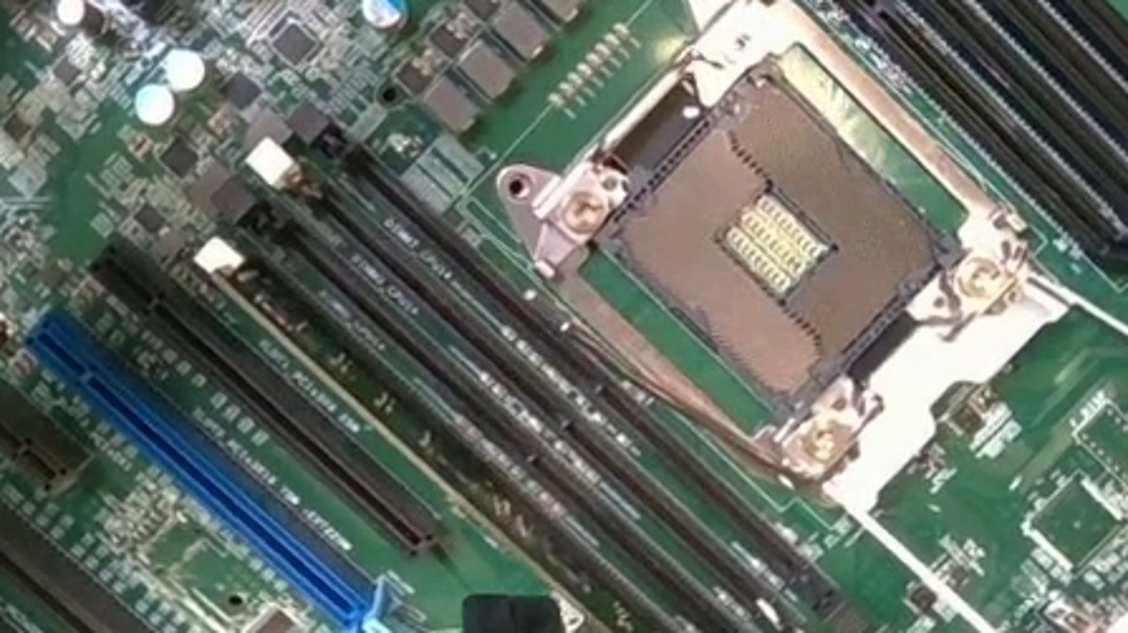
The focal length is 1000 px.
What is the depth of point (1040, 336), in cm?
21.2
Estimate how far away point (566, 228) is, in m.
0.204
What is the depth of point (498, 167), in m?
0.208
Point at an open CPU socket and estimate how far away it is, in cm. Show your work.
Pixel: (783, 255)
Edge pixels: (634, 105), (940, 394)
Apparent span = √((940 - 634)² + (394 - 105)²) = 421 px
Actual span ≈ 8.6 cm
Distance = focal length · actual span / apparent span = 1000 · 8.6 / 421 = 20.4 cm
